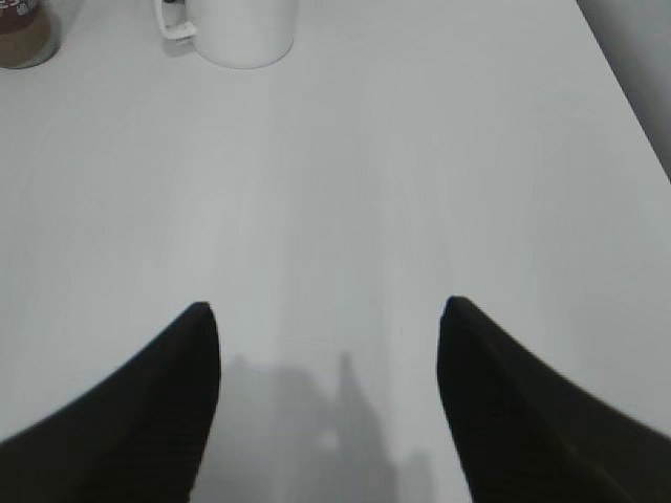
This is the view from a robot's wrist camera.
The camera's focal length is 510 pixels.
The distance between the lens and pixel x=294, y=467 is 0.26 meters.
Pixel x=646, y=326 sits 0.32 meters from the camera.
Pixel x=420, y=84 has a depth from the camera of 0.42 meters.
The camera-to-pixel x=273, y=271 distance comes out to 0.31 meters.
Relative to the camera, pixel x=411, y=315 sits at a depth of 0.31 meters.
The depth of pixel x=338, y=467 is 0.26 meters.
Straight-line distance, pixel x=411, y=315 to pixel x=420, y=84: 0.21 meters.
